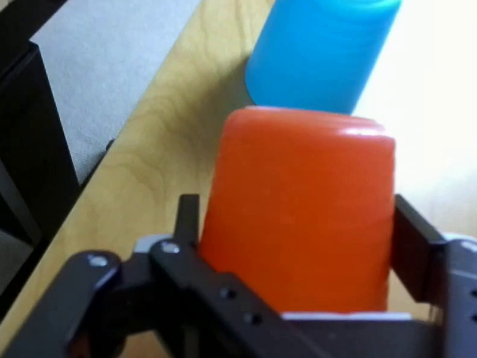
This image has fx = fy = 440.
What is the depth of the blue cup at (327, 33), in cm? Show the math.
Physical span ~ 6.1 cm
Opposite edges: (272, 8), (378, 56)
Apparent span = sqrt((378 - 272)**2 + (56 - 8)**2) = 116 px
Depth = focal length * physical span / apparent span = 440 * 6.1 / 116 = 23.1 cm
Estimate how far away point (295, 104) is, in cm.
25.3
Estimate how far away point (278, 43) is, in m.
0.238
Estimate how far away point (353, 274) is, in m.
0.136
